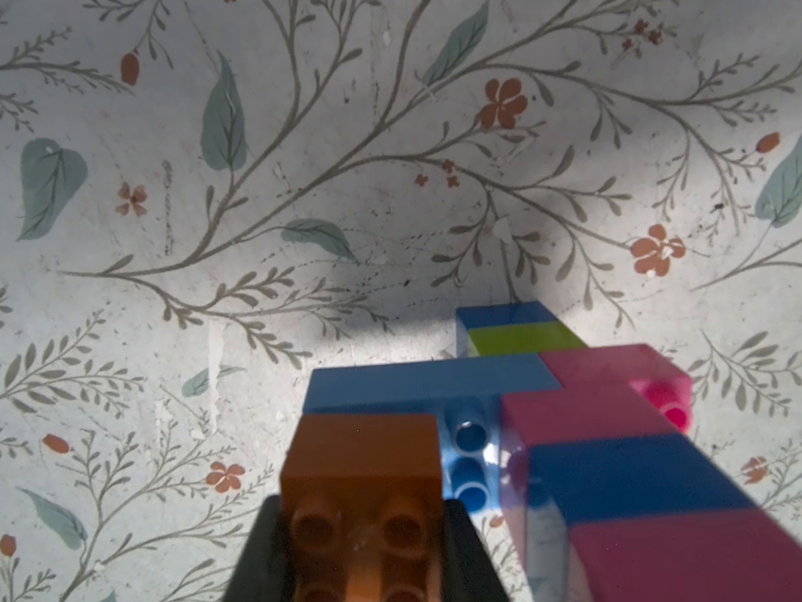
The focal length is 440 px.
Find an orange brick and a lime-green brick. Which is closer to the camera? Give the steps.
Orange brick: at (360, 478), depth: about 8.4 cm
Lime-green brick: at (531, 338), depth: about 13.3 cm
Comparison: 8.4 < 13.3
Answer: orange brick
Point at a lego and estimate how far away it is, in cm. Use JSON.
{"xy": [633, 365], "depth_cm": 11.3}
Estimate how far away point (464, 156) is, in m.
0.149
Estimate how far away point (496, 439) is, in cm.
10.7
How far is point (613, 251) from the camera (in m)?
0.160
